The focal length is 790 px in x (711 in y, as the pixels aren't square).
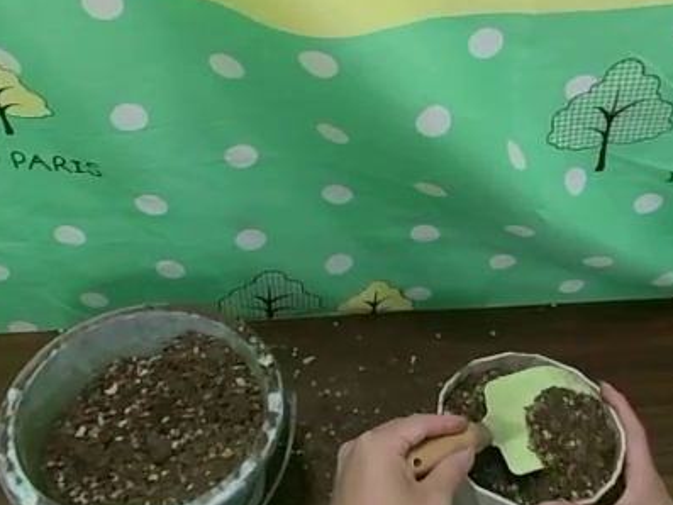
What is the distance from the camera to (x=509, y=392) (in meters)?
0.595

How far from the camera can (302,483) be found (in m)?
0.709

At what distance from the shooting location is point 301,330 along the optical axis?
0.828 metres

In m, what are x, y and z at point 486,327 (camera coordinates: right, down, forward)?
(0.154, 0.083, 0.819)

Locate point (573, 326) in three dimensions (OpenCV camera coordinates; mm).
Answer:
(244, 83, 823)

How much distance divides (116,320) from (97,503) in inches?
5.64

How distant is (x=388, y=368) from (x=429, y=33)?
379 millimetres

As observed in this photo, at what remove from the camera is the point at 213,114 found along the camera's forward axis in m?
0.599

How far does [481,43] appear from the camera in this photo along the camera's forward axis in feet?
1.814

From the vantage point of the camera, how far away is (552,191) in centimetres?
64.6

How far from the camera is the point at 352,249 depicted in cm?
74.4

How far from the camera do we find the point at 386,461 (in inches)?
19.49

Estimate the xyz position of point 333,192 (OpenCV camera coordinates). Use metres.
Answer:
(-0.002, -0.058, 0.676)

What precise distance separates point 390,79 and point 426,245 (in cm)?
22.4

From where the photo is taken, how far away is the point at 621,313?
0.841 m
